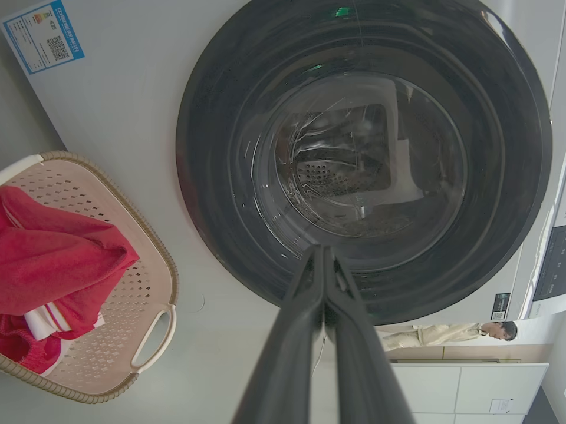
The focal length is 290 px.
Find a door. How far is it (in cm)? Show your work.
Pixel: (216, 176)
Edges: (177, 162), (550, 162)
Size in pixels = 550 - 177 = 373 px
Actual size ≈ 43.7 cm
Depth = focal length × actual size / size in pixels = 290 × 43.7 / 373 = 34.0 cm
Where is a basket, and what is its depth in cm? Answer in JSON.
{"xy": [154, 258], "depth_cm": 43.4}
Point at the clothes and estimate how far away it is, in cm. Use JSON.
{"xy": [33, 252], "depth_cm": 29.6}
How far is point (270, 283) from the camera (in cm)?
44.8
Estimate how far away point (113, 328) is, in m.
0.429
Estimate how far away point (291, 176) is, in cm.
44.0
